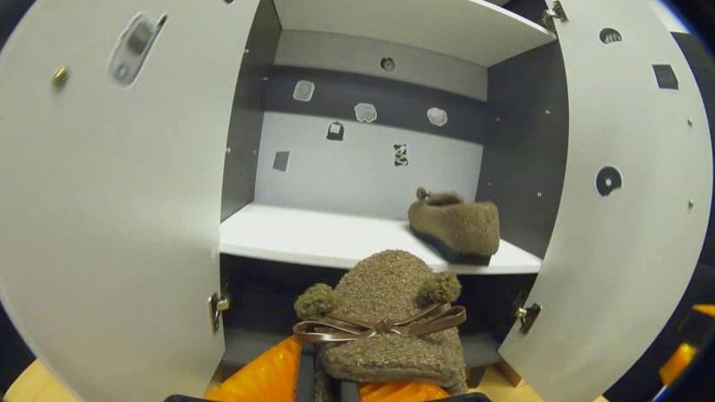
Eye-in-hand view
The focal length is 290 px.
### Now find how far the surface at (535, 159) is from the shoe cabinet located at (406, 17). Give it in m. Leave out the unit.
0.375

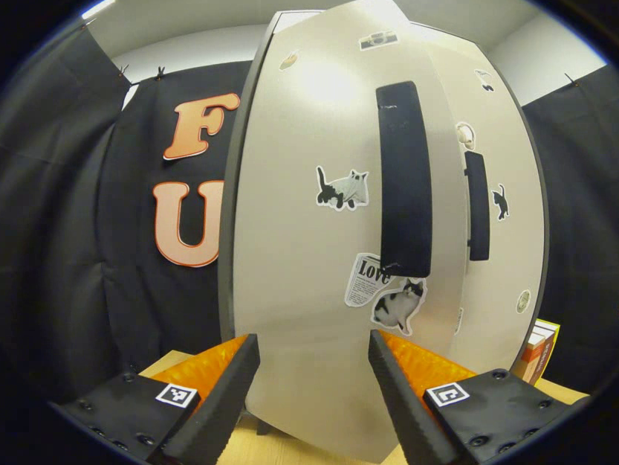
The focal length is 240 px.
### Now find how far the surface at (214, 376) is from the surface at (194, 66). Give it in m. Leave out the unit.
1.319

